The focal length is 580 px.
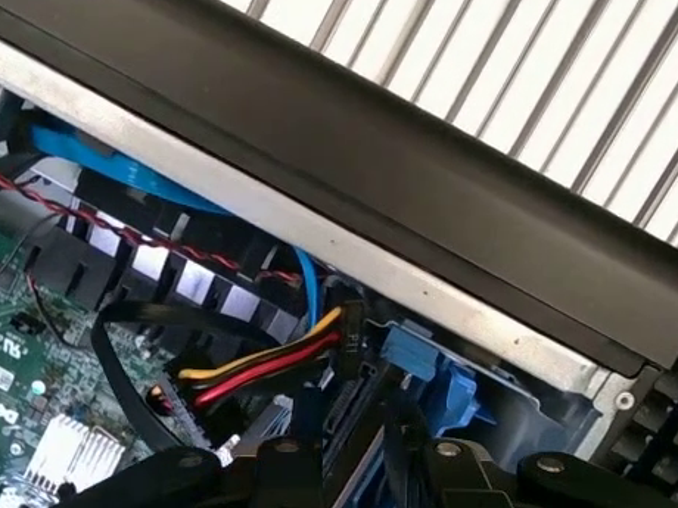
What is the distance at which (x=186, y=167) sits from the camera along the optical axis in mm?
154

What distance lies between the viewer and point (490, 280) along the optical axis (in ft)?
0.51

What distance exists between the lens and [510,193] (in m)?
0.15

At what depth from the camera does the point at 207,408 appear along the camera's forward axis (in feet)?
0.46

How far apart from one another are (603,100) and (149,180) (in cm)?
26.4

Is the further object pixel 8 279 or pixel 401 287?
pixel 8 279

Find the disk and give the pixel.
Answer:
(360,505)

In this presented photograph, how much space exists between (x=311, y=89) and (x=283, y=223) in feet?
0.12

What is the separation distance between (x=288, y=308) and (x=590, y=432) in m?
0.12

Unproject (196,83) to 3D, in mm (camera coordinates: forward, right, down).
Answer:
(150, -37, -45)

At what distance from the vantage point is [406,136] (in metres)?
0.15

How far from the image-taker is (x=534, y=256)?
155 millimetres

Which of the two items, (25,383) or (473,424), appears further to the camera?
(25,383)

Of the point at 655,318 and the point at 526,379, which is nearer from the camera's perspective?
the point at 655,318

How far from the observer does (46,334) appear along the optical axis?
32.1cm

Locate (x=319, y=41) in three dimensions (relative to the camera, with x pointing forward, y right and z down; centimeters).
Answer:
(32.1, -1.1, -11.8)

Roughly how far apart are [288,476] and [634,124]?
305 millimetres

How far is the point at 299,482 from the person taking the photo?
0.307 ft
